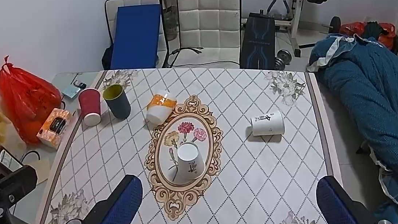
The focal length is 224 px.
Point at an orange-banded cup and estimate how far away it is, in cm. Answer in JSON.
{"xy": [160, 108], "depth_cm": 72.4}
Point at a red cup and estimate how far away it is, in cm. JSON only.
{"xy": [90, 106], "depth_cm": 71.3}
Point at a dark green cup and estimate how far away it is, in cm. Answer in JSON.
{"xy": [116, 97], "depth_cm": 66.6}
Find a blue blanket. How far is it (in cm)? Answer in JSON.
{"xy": [394, 122], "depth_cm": 111.7}
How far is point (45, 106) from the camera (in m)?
0.72
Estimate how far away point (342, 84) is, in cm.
149.3
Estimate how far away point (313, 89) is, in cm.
83.5
